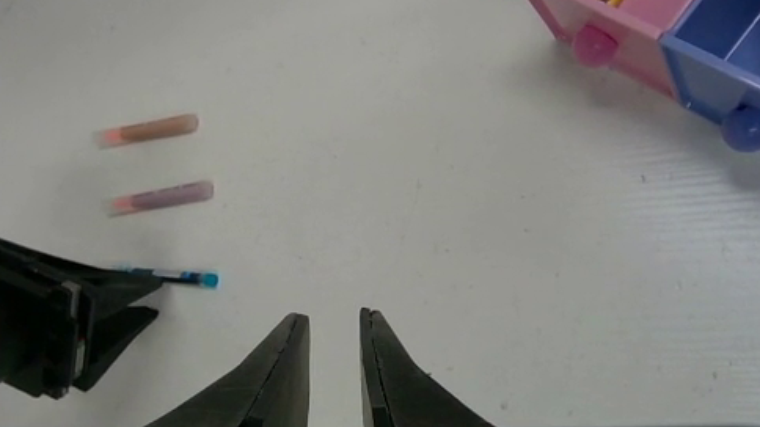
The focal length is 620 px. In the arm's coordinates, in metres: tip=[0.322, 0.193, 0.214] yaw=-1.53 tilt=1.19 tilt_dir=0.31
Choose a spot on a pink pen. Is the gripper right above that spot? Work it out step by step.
Pink pen: at (198, 192)
Going straight down, the gripper lands at: (559, 357)
Gap right in the picture ≈ -0.244 m
Gap up in the picture ≈ 0.127 m
Picture right, in the arm's axes = (cos(yaw), sin(yaw)) = (cos(-1.53), sin(-1.53)) = (0.041, -0.999)
Picture up, in the arm's axes = (-sin(yaw), cos(yaw)) = (0.999, 0.041)
Move = gap right × picture right + gap up × picture up = -0.244 × (0.041, -0.999) + 0.127 × (0.999, 0.041) = (0.117, 0.249) m
Target = tip + move = (0.322, 0.193) + (0.117, 0.249) = (0.439, 0.442) m
Length of the move = √(0.117² + 0.249²) = 0.275 m
Lined up (within 0.02 m)? 0.275 ≥ 0.02, so no
